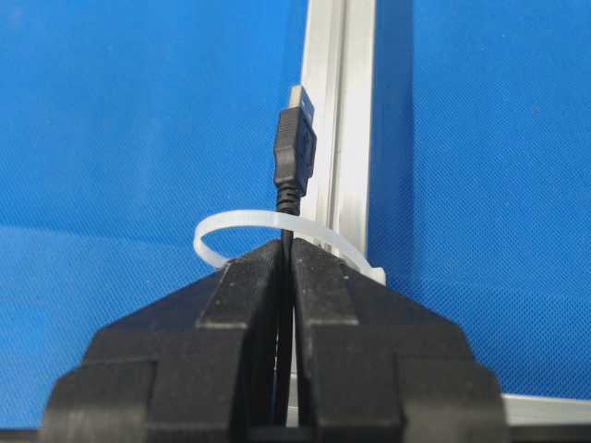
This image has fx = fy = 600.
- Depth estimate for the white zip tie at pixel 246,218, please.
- Measured from the camera, the white zip tie at pixel 246,218 is 6 inches away.
